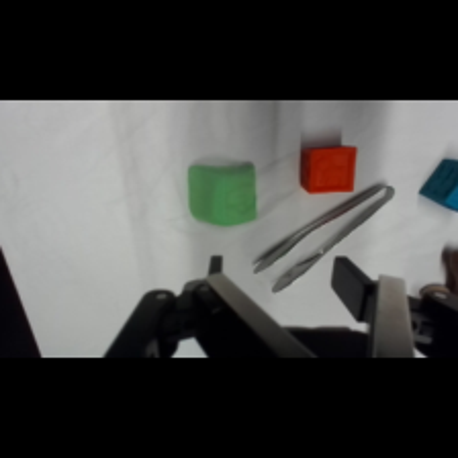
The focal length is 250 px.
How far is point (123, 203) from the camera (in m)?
0.385
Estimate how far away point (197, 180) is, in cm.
34.3
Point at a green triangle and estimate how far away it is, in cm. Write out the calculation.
Pixel: (221, 193)
Edges: (189, 194), (254, 194)
Span in pixels = 254 - 189 = 65 px
Physical span ≈ 9.4 cm
Distance = focal length * physical span / span in pixels = 250 * 9.4 / 65 = 36.2 cm
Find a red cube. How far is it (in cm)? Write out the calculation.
Pixel: (328, 168)
Edges: (329, 148), (329, 193)
Span in pixels = 193 - 148 = 45 px
Physical span ≈ 5.5 cm
Distance = focal length * physical span / span in pixels = 250 * 5.5 / 45 = 30.6 cm
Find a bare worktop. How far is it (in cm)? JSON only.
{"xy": [93, 205], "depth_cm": 38.9}
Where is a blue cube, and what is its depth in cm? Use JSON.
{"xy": [444, 185], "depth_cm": 32.9}
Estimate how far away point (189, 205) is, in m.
0.367
